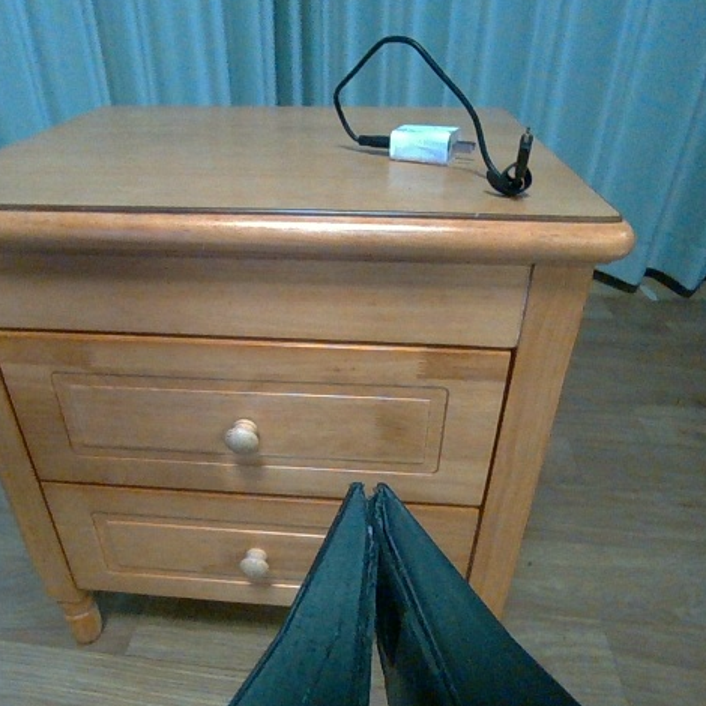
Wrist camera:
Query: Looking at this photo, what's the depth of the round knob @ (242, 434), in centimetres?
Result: 43.7 centimetres
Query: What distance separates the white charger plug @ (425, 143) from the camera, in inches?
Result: 17.9 inches
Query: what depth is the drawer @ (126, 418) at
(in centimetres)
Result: 46.3 centimetres
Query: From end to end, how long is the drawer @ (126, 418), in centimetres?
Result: 36.9 centimetres
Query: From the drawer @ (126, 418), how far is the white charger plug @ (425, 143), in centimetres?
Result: 31.2 centimetres
